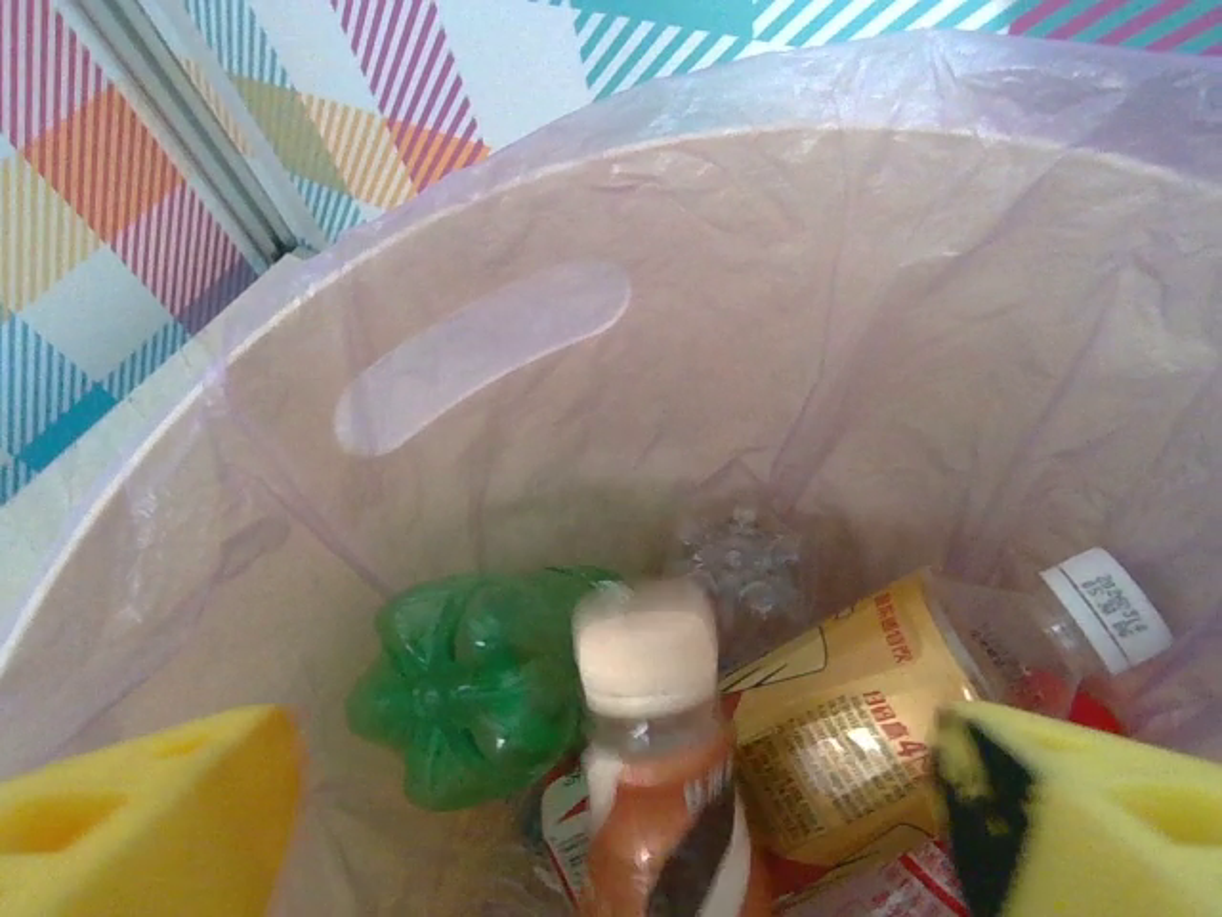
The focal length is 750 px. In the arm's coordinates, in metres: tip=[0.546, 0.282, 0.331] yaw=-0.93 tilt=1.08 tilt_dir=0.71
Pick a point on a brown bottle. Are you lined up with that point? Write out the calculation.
Brown bottle: pixel (659, 841)
Going straight down, the gripper lands at: (666, 846)
Error right in the image ≈ -0.002 m
Error up in the image ≈ 0.001 m
Image right, in the arm's axes = (cos(yaw), sin(yaw)) = (cos(-0.93), sin(-0.93)) = (0.598, -0.802)
Image up, in the arm's axes = (-sin(yaw), cos(yaw)) = (0.802, 0.598)
Move = error right × image right + error up × image up = -0.002 × (0.598, -0.802) + 0.001 × (0.802, 0.598) = (0.000, 0.002) m
New position = tip + move = (0.546, 0.282) + (0.000, 0.002) = (0.546, 0.284) m
Length of the move = √(0.000² + 0.002²) = 0.002 m
Lined up (within 0.02 m)? 0.002 < 0.02, so yes
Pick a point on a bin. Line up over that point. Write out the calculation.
Bin: pixel (478, 363)
Going straight down, the gripper lands at: (666, 846)
Error right in the image ≈ -0.044 m
Error up in the image ≈ 0.118 m
Image right, in the arm's axes = (cos(yaw), sin(yaw)) = (cos(-0.93), sin(-0.93)) = (0.598, -0.802)
Image up, in the arm's axes = (-sin(yaw), cos(yaw)) = (0.802, 0.598)
Move = error right × image right + error up × image up = -0.044 × (0.598, -0.802) + 0.118 × (0.802, 0.598) = (0.068, 0.106) m
New position = tip + move = (0.546, 0.282) + (0.068, 0.106) = (0.614, 0.388) m
Length of the move = √(0.068² + 0.106²) = 0.126 m
Already lined up (within 0.02 m)? 0.126 ≥ 0.02, so no
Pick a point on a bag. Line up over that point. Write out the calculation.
Bag: pixel (860, 249)
Going straight down, the gripper lands at: (666, 846)
Error right in the image ≈ 0.059 m
Error up in the image ≈ 0.127 m
Image right, in the arm's axes = (cos(yaw), sin(yaw)) = (cos(-0.93), sin(-0.93)) = (0.598, -0.802)
Image up, in the arm's axes = (-sin(yaw), cos(yaw)) = (0.802, 0.598)
Move = error right × image right + error up × image up = 0.059 × (0.598, -0.802) + 0.127 × (0.802, 0.598) = (0.137, 0.029) m
New position = tip + move = (0.546, 0.282) + (0.137, 0.029) = (0.683, 0.311) m
Length of the move = √(0.137² + 0.029²) = 0.140 m
Already lined up (within 0.02 m)? 0.140 ≥ 0.02, so no
